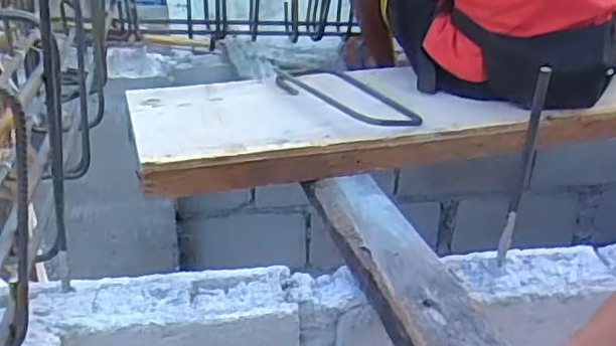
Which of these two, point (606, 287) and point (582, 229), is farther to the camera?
point (582, 229)

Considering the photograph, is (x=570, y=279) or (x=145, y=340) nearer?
(x=145, y=340)

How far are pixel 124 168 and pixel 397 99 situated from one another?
0.826 meters

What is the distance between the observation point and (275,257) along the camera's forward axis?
1.878 meters

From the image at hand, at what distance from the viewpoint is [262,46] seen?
154.9cm

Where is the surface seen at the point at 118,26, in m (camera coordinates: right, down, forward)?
(-0.472, -0.364, 1.558)

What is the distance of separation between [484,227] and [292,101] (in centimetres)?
108.0

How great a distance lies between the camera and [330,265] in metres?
1.932

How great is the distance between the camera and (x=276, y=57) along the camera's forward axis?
5.041ft

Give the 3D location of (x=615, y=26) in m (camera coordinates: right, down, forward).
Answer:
(0.502, -0.239, 1.022)

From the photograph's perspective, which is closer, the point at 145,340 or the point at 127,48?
the point at 145,340

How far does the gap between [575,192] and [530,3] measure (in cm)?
111.8

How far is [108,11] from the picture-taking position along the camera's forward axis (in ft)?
4.957

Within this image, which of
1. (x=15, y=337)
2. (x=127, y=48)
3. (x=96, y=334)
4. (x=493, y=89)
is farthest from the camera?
(x=127, y=48)

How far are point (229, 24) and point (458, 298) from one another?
1.056 meters

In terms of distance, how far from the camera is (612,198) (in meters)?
1.974

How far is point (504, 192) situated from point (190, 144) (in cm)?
125.8

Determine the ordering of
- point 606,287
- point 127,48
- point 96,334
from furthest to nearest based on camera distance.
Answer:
1. point 127,48
2. point 606,287
3. point 96,334

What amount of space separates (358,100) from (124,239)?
0.898m

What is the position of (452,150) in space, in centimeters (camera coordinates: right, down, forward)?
(22.9, -3.6, 99.5)

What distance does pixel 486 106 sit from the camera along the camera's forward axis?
3.394ft

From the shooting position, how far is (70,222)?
63.17 inches

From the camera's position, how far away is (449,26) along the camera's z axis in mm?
1073
